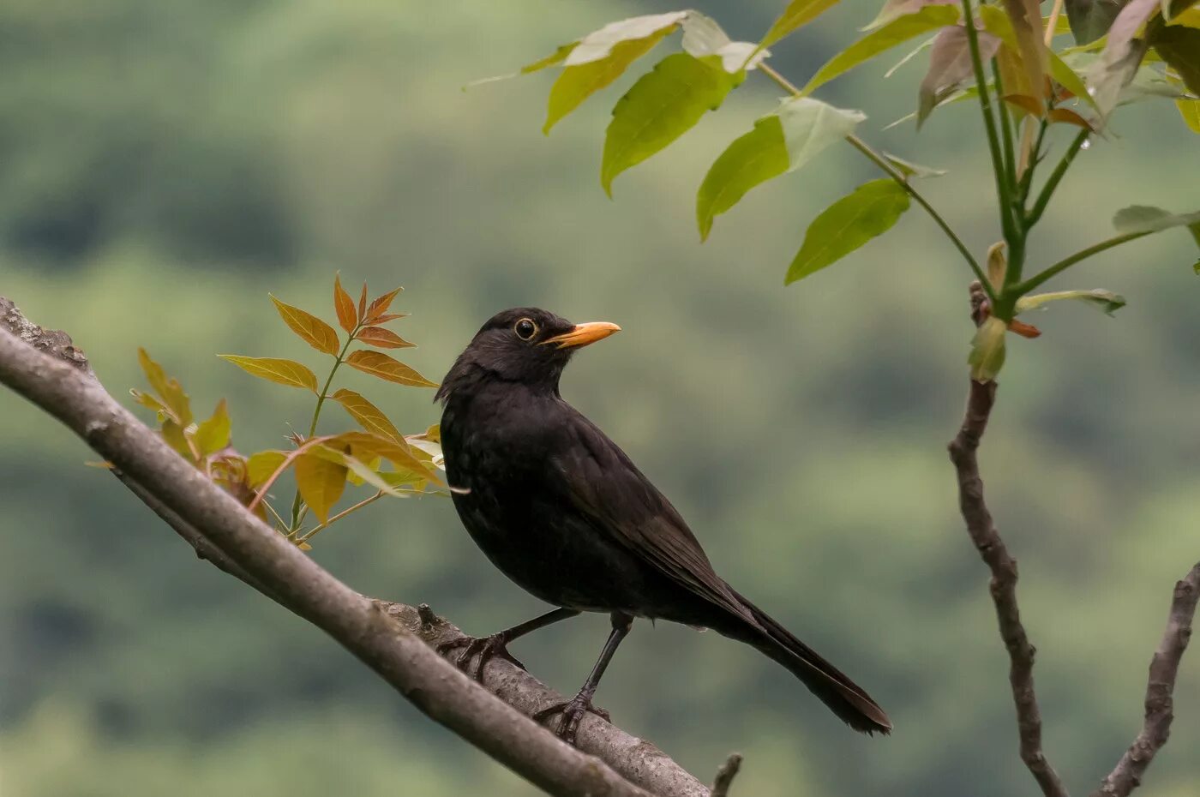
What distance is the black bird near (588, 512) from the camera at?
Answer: 774 mm
